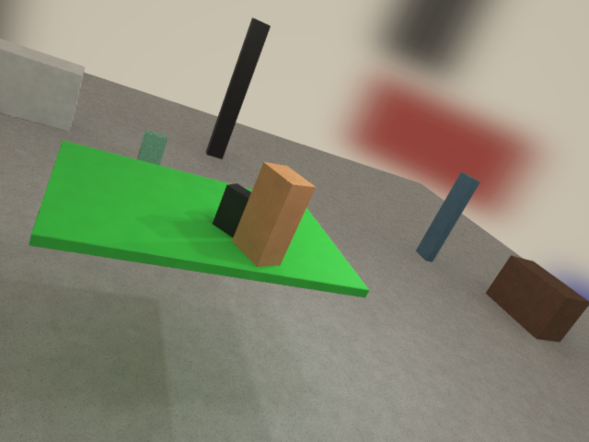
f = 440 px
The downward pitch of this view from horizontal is 20 degrees.
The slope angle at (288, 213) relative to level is 90 degrees.
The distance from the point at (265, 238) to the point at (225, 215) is 0.173 metres.
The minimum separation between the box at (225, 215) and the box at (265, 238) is 0.017 metres.
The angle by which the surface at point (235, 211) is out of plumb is 0 degrees.
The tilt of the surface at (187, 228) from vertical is 90 degrees.
